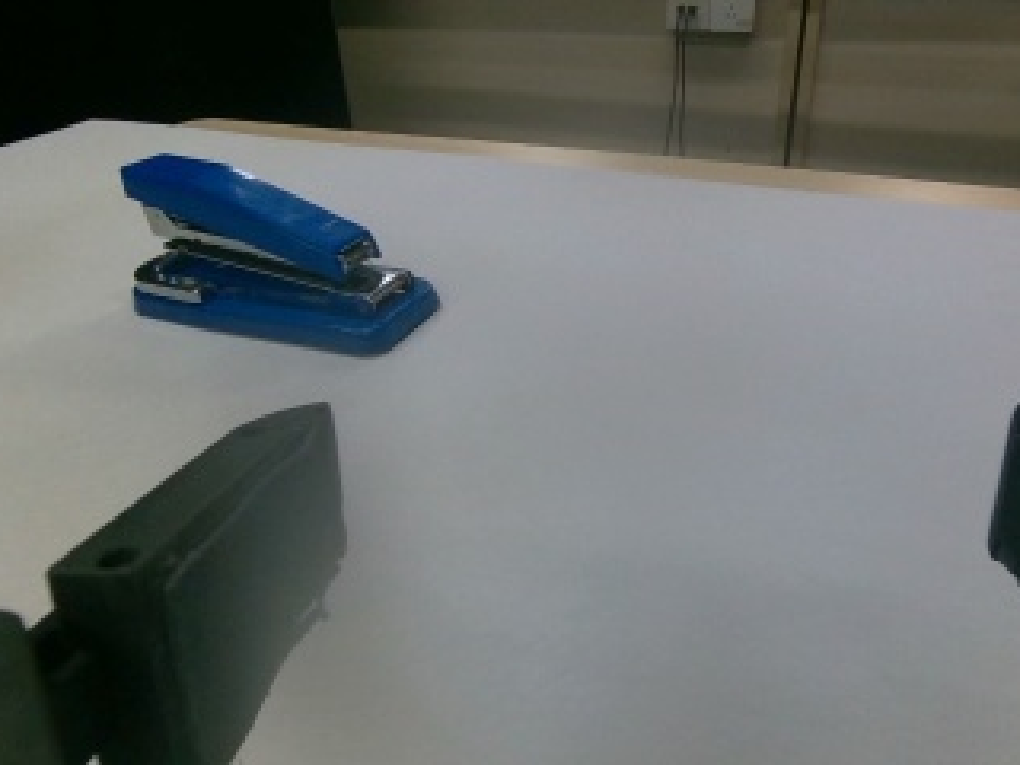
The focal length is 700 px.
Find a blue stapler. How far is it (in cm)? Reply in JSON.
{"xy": [266, 272], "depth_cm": 27.8}
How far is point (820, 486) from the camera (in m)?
0.200
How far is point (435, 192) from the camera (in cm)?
40.8
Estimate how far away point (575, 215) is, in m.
0.373
